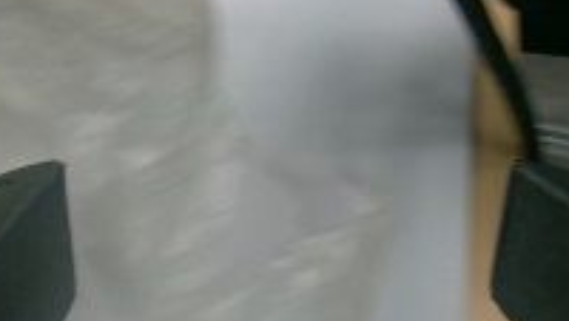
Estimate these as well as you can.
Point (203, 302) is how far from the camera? ~22.9cm
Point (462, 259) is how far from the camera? ~25.7cm
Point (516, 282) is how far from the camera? ~10.2cm
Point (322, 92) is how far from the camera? ~33.3cm
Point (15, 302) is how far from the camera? ~8.2cm
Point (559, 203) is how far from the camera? ~9.3cm
